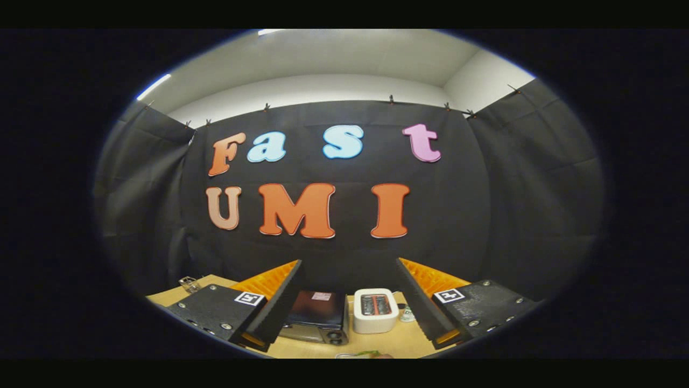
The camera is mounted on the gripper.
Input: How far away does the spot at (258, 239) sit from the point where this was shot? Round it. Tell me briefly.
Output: Along the camera's viewing axis, the spot at (258, 239) is 84 cm out.
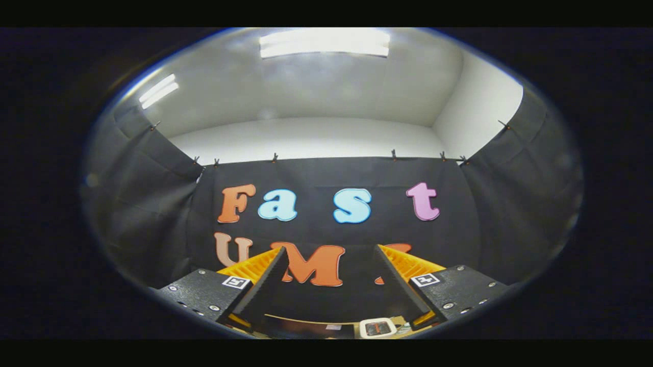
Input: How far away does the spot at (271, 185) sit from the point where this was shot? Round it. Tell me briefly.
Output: Along the camera's viewing axis, the spot at (271, 185) is 108 cm out.
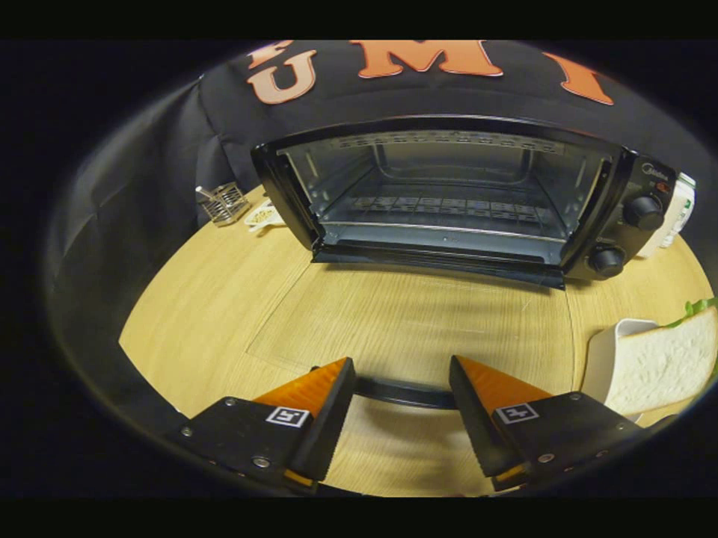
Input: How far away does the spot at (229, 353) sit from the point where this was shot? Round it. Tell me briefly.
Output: Along the camera's viewing axis, the spot at (229, 353) is 26 cm out.
